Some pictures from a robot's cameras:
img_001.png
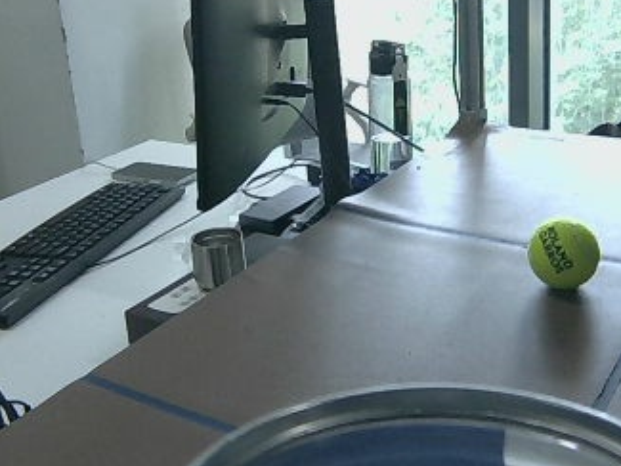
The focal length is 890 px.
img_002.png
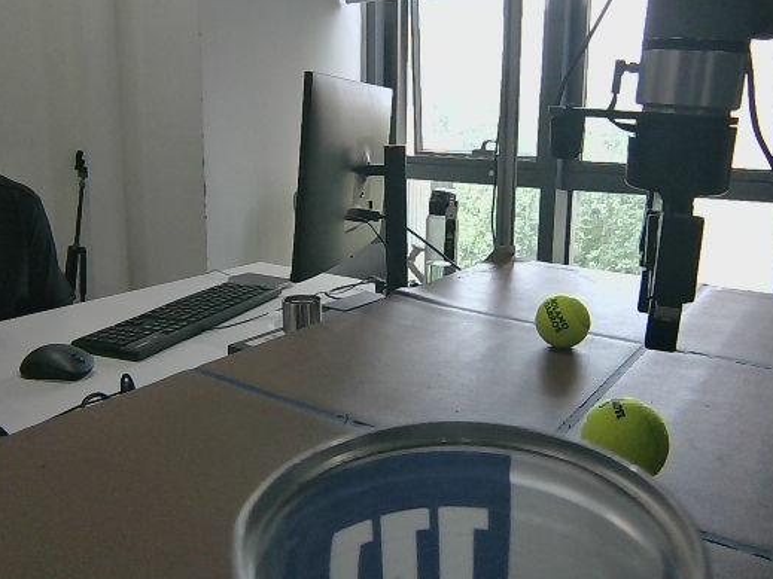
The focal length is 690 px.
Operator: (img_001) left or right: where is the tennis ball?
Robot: Right.
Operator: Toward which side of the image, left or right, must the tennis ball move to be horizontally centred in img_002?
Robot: Left.
